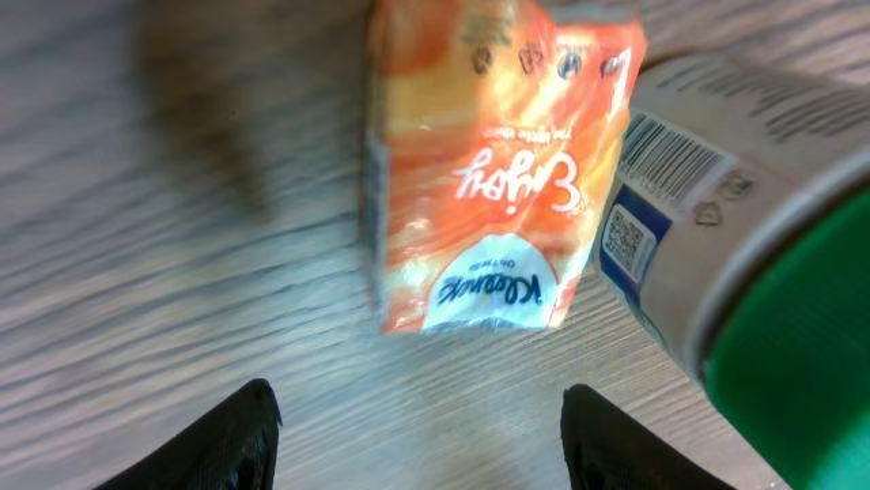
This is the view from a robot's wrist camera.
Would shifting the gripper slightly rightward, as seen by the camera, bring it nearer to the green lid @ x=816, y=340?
yes

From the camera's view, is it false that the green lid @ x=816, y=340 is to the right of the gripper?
no

